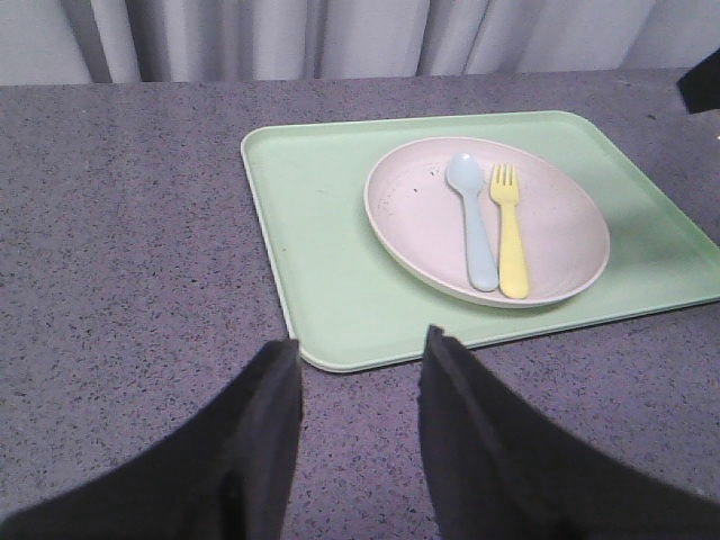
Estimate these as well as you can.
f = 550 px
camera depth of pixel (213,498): 2.5 inches
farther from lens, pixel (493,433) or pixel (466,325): pixel (466,325)
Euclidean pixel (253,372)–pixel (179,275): 12.5 inches
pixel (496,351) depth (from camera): 15.1 inches
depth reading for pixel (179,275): 15.6 inches
